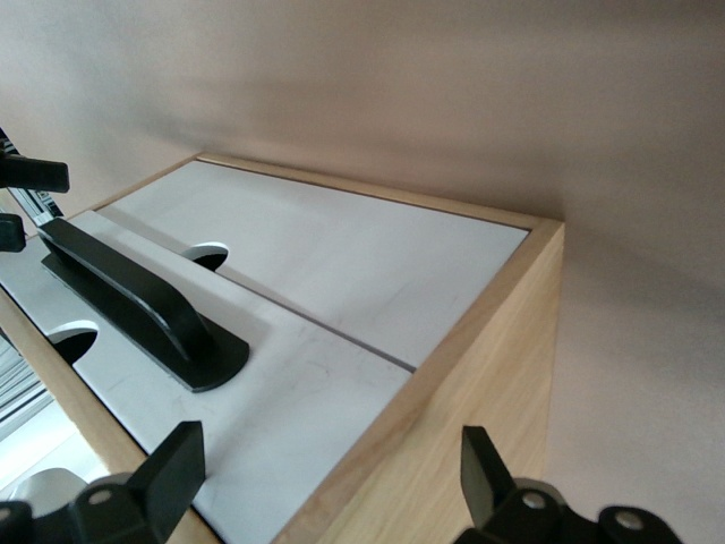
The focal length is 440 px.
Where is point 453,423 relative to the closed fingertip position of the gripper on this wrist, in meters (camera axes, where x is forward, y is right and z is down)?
(0.006, 0.045, -0.002)

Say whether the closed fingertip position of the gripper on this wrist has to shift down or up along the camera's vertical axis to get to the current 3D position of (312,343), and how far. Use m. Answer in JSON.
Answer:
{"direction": "up", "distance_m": 0.031}

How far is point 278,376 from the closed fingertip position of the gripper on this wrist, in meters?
0.031

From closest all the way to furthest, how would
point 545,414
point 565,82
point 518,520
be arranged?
point 518,520 → point 565,82 → point 545,414

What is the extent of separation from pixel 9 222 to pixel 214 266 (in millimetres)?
135

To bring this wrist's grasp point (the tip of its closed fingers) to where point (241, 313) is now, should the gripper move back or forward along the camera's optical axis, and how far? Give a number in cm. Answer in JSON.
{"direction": "forward", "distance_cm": 3.8}

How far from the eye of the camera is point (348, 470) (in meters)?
0.133

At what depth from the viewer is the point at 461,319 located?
0.568ft

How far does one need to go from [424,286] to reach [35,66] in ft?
2.126

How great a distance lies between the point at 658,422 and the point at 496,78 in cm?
21.0

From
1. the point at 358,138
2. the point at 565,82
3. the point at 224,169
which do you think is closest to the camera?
the point at 565,82

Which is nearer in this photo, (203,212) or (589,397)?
(589,397)

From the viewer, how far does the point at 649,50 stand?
153mm

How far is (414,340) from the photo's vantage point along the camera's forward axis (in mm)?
170

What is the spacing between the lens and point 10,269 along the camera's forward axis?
0.895ft

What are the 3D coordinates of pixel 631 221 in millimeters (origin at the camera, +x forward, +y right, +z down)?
(192, 118, -23)

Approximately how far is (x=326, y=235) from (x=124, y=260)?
0.101 meters

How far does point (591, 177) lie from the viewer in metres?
0.192

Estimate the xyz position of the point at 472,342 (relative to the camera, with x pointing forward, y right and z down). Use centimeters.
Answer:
(16.3, 4.0, 2.6)

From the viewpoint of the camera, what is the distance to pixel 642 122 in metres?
0.168

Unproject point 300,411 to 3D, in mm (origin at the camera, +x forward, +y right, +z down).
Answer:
(154, -23, 48)

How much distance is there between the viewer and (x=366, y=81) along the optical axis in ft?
0.790

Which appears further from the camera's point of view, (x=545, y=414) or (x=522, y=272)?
(x=545, y=414)

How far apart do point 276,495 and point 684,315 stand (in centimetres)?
19.5

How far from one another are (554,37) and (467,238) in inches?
3.55

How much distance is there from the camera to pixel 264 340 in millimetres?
185

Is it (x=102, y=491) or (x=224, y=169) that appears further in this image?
(x=224, y=169)
